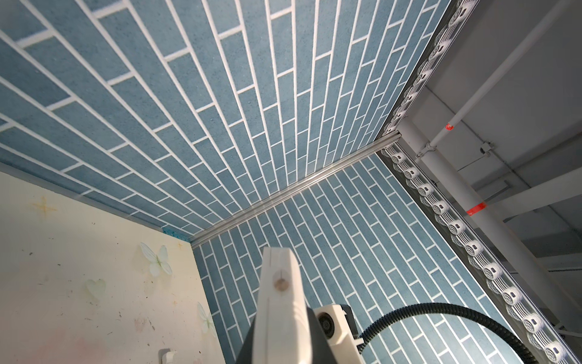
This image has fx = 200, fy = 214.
What's the camera's distance to the spot at [180, 281]?
Options: 0.57 m | 0.37 m
0.57 m
Depth estimate for the spot at [227, 113], please.
Options: 0.24 m | 0.41 m | 0.08 m | 0.14 m
0.41 m
Length of the straight line joining the spot at [180, 281] and the spot at [55, 234]?
Options: 0.32 m | 0.84 m | 0.52 m | 0.19 m
0.32 m
Depth of the spot at [408, 167] from the viewer?
Options: 0.47 m | 0.83 m
0.83 m
What distance separates the spot at [441, 296] from the spot at [408, 167]?
Options: 0.45 m | 2.07 m | 4.44 m | 0.97 m
0.45 m
